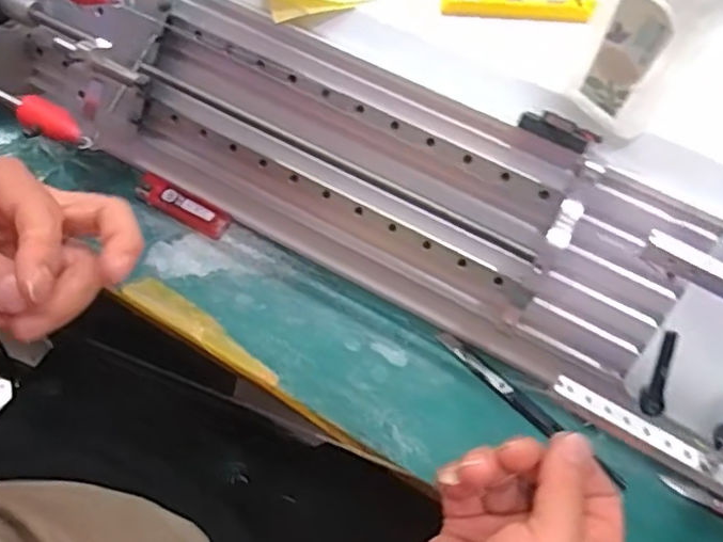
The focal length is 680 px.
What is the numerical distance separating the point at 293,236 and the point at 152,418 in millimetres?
227

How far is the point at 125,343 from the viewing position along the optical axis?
64.0 centimetres

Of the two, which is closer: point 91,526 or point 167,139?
point 91,526

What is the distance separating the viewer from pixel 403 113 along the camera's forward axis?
1.410 feet

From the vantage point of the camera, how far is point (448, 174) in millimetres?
427

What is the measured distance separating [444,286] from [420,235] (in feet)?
0.131

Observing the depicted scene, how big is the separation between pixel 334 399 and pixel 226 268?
0.422 feet

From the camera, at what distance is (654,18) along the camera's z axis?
1.105ft

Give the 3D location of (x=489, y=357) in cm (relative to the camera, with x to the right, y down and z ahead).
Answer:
(8.8, 6.0, 47.6)

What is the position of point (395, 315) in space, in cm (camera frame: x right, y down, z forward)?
(2.4, 3.2, 49.1)

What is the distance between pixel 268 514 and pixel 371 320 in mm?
214

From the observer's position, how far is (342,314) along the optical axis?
491 mm

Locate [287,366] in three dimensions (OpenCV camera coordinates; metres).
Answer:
(-0.051, 0.066, 0.469)

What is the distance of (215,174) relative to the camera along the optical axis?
1.645 ft

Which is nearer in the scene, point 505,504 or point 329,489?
point 505,504

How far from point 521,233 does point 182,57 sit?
0.865 feet

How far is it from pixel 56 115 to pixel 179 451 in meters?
0.322

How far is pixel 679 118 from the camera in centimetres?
40.6

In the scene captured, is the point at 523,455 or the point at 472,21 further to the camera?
the point at 472,21

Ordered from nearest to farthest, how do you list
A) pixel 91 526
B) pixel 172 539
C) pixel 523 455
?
pixel 523 455 < pixel 91 526 < pixel 172 539

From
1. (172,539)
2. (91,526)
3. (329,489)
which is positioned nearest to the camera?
(91,526)

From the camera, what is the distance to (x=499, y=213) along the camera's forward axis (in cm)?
42.1

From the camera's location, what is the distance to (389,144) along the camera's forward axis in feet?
1.425
